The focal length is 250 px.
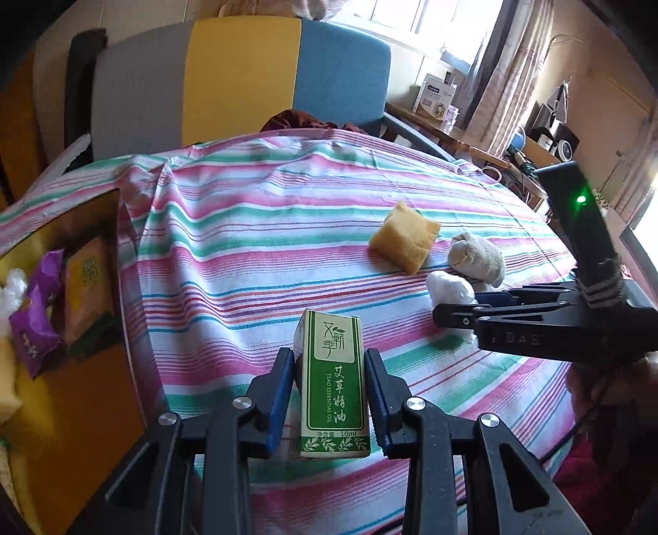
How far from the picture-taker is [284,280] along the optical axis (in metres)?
0.200

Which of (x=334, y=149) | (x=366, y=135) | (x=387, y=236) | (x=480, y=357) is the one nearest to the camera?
(x=480, y=357)

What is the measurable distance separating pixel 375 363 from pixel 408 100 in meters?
1.491

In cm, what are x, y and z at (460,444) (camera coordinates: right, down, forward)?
(4.2, 5.0, 6.1)

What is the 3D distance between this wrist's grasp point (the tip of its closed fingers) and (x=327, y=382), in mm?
30

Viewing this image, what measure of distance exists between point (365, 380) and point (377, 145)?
0.455 m

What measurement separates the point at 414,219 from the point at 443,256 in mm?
64

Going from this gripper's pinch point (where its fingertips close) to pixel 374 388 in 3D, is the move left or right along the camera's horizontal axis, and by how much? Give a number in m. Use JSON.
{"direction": "right", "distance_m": 0.018}

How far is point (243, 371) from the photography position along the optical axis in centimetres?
13.4

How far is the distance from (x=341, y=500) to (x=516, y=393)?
182 mm

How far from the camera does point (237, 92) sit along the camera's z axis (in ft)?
1.976

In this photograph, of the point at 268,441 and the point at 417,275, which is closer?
the point at 268,441

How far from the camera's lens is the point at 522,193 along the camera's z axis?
1.370 m

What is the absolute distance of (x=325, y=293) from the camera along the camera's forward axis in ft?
0.656

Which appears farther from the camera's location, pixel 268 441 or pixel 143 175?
pixel 143 175

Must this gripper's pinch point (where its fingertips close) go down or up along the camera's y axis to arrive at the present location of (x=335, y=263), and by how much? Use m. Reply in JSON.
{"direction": "up", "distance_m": 0.056}

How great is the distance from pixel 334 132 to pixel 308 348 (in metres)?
0.410

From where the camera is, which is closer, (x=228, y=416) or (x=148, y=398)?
(x=228, y=416)

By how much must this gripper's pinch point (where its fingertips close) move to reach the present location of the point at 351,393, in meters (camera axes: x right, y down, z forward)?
(0.011, 0.010, -0.029)

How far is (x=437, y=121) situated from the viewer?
956 mm

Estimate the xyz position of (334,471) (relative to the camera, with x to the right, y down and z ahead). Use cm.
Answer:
(0.4, 10.1, 11.2)

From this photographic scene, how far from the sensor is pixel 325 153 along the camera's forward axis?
342 mm

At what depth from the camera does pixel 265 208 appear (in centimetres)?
25.5

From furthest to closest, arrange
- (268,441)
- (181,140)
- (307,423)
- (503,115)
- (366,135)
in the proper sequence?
(503,115)
(181,140)
(366,135)
(307,423)
(268,441)

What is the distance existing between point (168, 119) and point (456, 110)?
144.5 cm

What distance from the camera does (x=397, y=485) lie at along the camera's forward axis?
4.43 inches

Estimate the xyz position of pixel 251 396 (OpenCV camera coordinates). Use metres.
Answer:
(-0.026, 0.038, 0.080)
